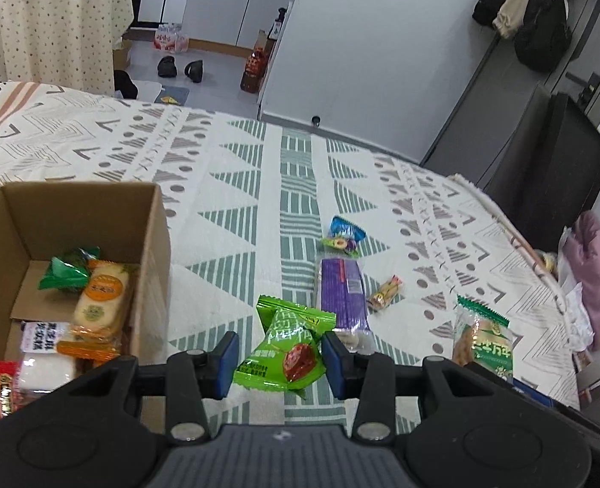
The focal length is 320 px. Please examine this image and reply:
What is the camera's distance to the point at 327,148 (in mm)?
563

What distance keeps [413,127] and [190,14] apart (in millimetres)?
1957

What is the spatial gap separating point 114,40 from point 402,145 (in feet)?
4.798

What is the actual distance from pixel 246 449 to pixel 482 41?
1.768m

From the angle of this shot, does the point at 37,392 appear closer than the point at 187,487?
No

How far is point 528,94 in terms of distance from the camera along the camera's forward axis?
0.943 m

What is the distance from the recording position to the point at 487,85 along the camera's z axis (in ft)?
3.915

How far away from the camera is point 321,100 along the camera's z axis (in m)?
1.486

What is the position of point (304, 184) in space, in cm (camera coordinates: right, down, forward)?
(0.8, -8.8, 46.5)

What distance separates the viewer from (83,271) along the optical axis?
0.691 ft

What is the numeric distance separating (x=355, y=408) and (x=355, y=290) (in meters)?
0.114

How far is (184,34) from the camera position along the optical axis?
193.7 centimetres

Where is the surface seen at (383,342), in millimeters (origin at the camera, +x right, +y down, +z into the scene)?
(89, 102, 316)

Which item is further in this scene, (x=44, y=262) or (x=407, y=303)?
(x=407, y=303)

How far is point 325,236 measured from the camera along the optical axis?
1.313ft

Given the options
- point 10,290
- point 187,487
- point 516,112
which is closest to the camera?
point 187,487

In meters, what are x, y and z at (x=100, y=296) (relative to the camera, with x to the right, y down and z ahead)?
(-0.148, 0.037, 0.200)

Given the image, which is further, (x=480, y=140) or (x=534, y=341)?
(x=480, y=140)

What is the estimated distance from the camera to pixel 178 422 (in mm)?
58

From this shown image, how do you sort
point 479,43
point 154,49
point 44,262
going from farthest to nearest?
point 154,49
point 479,43
point 44,262

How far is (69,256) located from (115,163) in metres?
0.209

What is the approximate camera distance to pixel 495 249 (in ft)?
1.672

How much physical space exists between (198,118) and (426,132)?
142.4 cm
